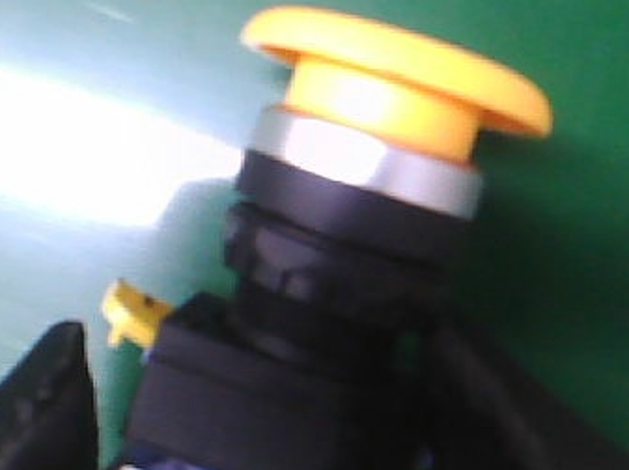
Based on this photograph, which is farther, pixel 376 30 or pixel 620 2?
pixel 620 2

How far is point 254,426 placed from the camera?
0.099m

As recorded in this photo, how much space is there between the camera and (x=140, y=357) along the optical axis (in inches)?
5.81

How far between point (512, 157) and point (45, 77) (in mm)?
76

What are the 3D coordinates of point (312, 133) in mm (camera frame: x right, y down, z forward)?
(0, -11, 102)

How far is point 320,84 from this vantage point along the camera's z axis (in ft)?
0.348

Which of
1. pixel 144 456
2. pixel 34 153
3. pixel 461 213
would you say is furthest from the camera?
pixel 34 153

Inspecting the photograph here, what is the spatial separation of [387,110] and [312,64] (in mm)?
12

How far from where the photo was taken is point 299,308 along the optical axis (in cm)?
10.2

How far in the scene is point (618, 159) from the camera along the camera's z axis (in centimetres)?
14.9

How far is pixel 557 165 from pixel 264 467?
0.246 ft

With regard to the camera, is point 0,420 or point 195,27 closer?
point 0,420

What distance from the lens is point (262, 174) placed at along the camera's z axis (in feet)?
0.349

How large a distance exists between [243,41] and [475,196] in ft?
0.181

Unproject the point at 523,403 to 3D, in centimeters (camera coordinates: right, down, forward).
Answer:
(2.0, 1.6, 9.4)

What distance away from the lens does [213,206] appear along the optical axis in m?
0.147

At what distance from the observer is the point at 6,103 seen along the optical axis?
146 millimetres

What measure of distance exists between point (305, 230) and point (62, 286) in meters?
0.059

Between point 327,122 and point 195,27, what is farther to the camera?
point 195,27

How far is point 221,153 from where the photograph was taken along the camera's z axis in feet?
0.483

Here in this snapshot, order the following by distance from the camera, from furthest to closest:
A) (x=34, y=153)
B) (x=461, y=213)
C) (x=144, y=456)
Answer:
(x=34, y=153) → (x=461, y=213) → (x=144, y=456)

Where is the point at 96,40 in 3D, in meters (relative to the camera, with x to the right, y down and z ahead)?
(-0.036, -0.032, 0.146)
